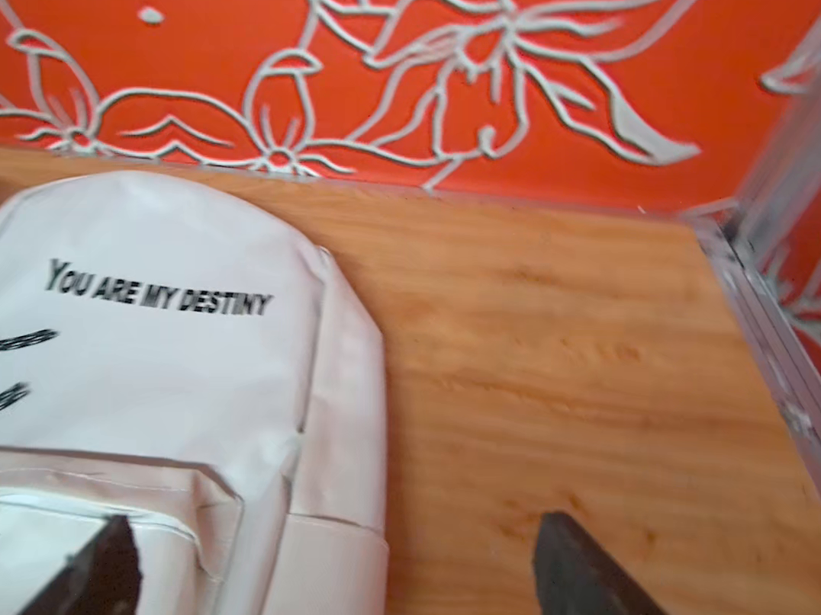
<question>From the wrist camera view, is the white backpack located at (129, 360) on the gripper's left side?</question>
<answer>yes</answer>
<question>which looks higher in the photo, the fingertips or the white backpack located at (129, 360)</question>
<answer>the white backpack located at (129, 360)</answer>
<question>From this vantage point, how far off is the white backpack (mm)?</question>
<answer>about 337 mm</answer>
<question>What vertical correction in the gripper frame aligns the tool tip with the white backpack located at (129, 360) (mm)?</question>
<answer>down 122 mm</answer>
